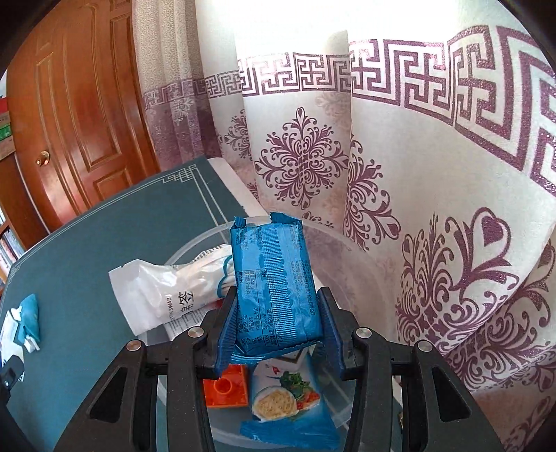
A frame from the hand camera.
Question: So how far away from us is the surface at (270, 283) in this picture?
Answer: I'd say 109 mm.

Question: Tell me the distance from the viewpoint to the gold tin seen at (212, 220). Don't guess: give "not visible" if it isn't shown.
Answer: not visible

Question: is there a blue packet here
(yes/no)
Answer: Yes.

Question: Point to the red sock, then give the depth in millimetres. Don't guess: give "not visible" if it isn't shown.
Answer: not visible

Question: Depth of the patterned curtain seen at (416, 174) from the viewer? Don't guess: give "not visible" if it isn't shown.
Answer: 118 mm or so.

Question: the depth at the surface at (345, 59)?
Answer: About 181 mm from the camera.

